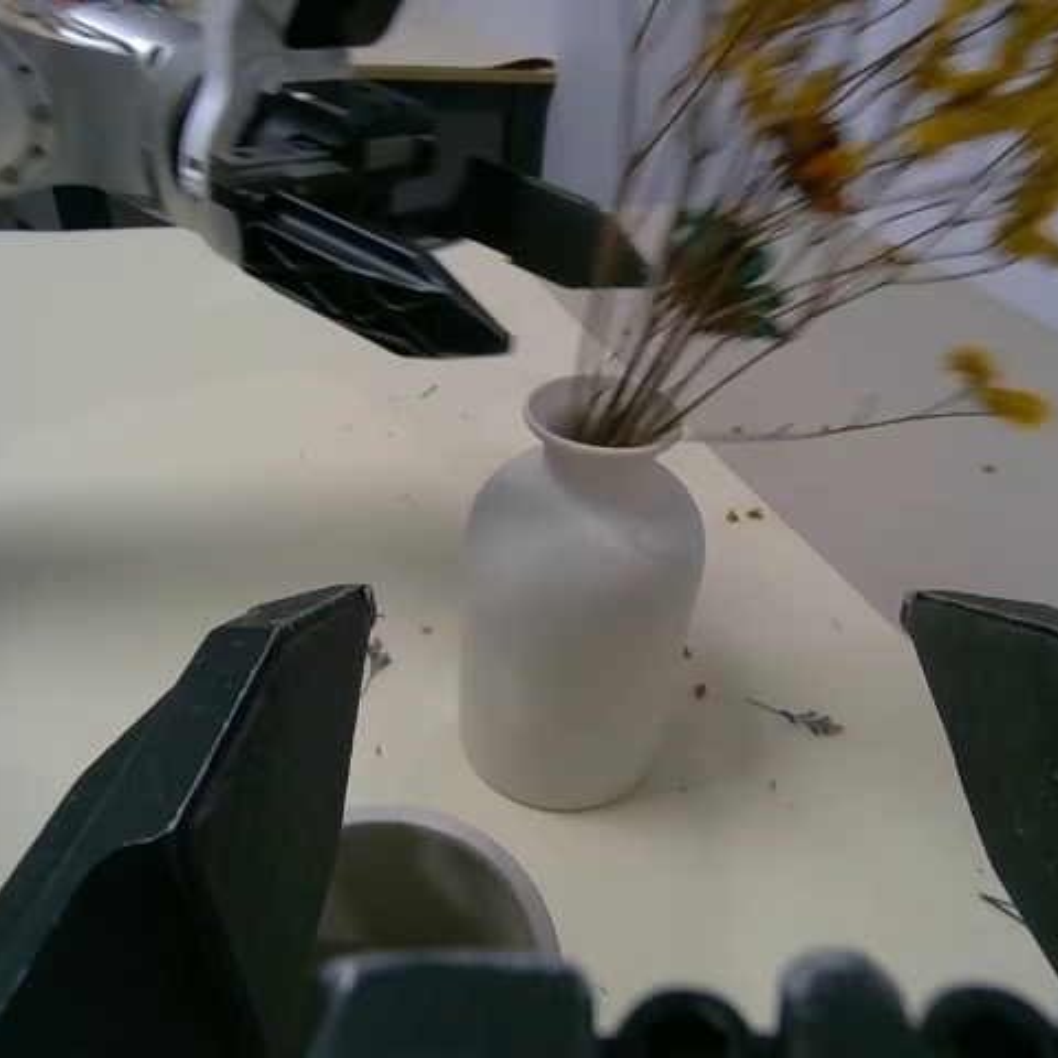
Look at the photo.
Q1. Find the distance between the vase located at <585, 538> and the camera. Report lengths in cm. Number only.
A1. 24.7

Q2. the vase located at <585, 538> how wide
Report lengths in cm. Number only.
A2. 7.1

